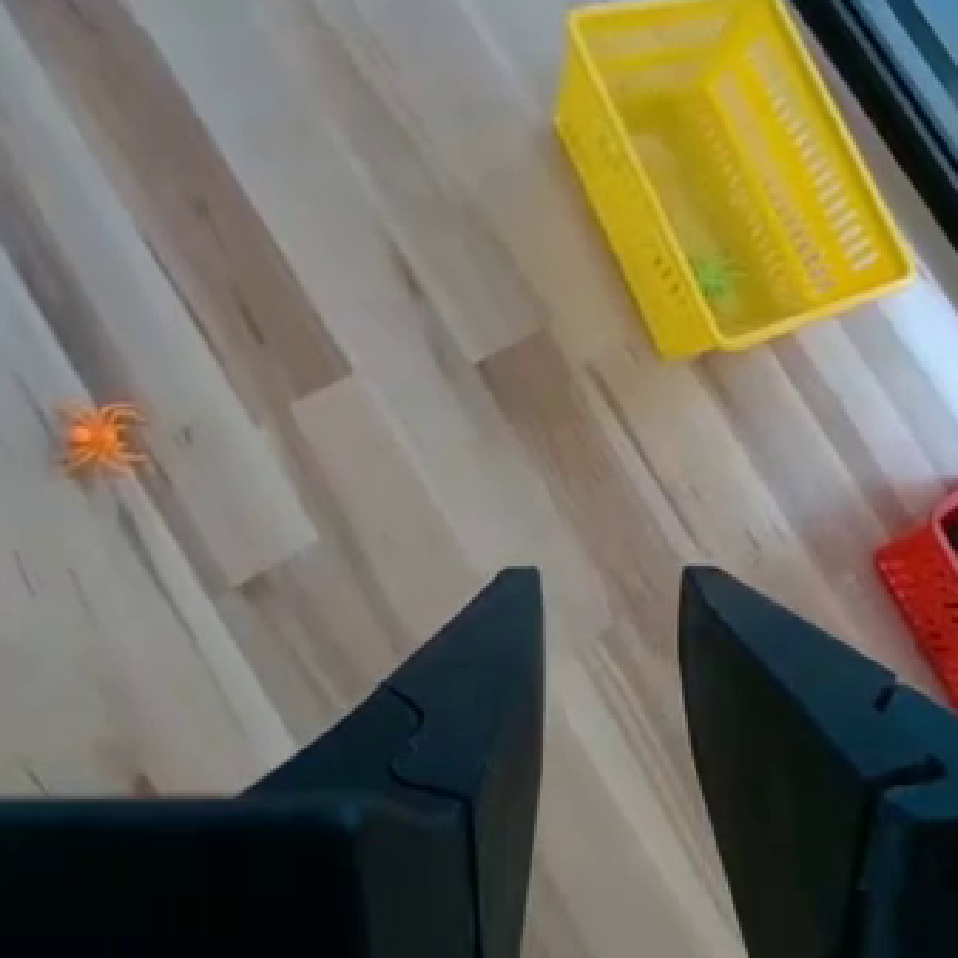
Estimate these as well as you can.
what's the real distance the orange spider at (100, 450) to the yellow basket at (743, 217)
30.1 cm.
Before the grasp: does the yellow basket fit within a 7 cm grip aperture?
No.
